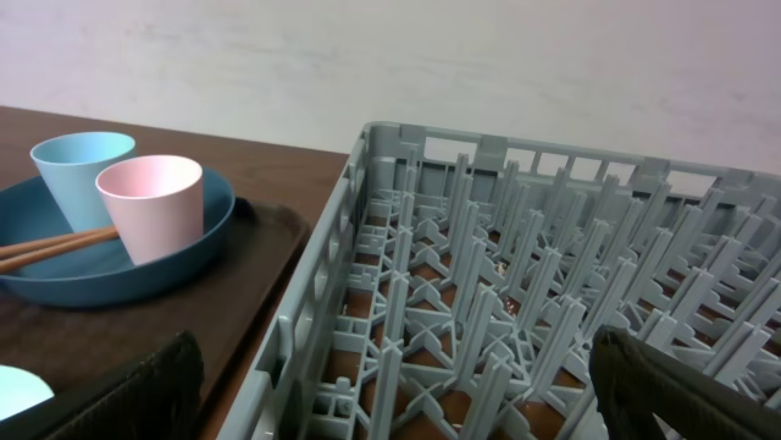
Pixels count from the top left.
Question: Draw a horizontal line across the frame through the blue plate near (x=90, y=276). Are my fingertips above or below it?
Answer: below

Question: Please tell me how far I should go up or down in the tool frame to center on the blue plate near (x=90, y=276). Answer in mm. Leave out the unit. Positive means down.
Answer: 76

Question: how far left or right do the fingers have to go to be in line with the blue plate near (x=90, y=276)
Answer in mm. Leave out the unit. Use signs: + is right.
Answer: -202

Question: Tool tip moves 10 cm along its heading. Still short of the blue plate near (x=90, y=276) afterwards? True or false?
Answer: true

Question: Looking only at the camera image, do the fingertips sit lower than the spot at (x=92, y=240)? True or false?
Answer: true

